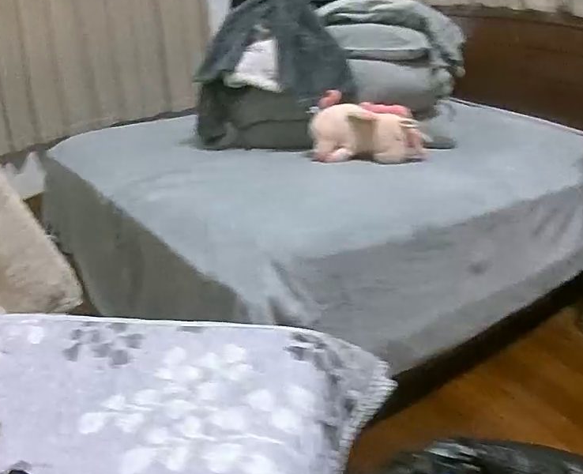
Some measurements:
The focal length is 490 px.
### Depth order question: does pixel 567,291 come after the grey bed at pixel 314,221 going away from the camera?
Yes

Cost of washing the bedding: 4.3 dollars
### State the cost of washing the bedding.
4.3 dollars

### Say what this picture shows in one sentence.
It shows a bedroom with a grey-covered bed that has a pink plush toy and a pile of folded bedding on it.

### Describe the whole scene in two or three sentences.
A bed with a grey cover stands on a wooden floor, with pale curtains behind it and a dark wooden headboard to the right. A pink stuffed animal lies on the bed in front of a stack of grey bedding and some dark clothing. In the foreground there is a pale padded item with a white and grey floral pattern, and something black and shiny at the bottom right.

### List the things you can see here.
A bed with a grey cover, a pink plush toy, folded bedding, dark clothing, a floral cushion or padded fabric, curtains, a wooden headboard, a wooden floor and something black and shiny.

